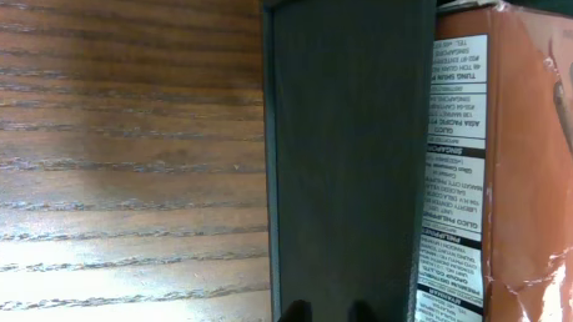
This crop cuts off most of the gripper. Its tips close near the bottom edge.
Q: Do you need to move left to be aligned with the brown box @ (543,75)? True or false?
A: false
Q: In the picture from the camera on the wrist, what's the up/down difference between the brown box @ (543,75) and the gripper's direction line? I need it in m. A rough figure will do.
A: 0.06 metres up
